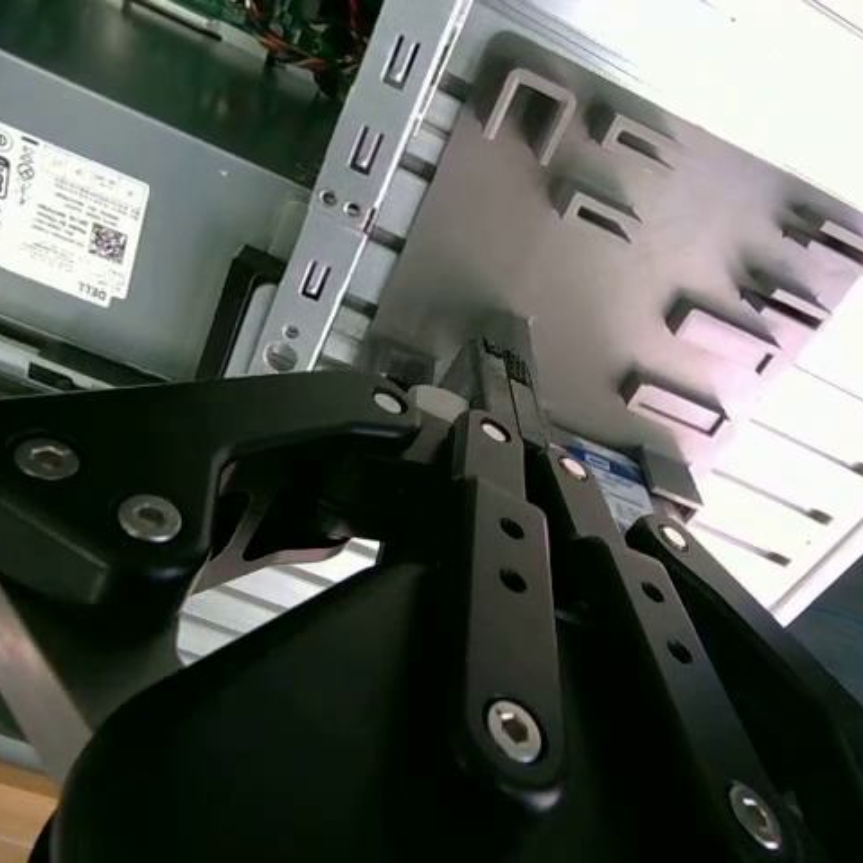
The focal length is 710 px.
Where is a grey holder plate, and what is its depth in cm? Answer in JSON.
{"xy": [675, 268], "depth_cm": 35.8}
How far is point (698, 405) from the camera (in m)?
0.391
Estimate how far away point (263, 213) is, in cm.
20.0
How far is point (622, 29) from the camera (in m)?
0.310
